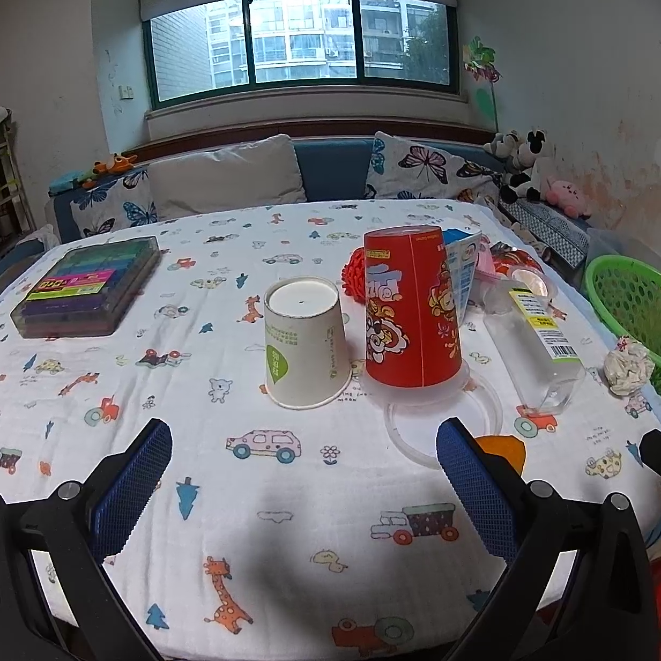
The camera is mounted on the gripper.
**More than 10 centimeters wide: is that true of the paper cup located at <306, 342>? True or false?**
false

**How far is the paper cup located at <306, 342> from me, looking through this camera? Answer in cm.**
22 centimeters

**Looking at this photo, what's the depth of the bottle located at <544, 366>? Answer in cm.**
20 centimeters

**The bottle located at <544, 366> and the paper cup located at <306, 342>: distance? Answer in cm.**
19 centimeters

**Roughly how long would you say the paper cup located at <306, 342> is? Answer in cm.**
10 centimeters

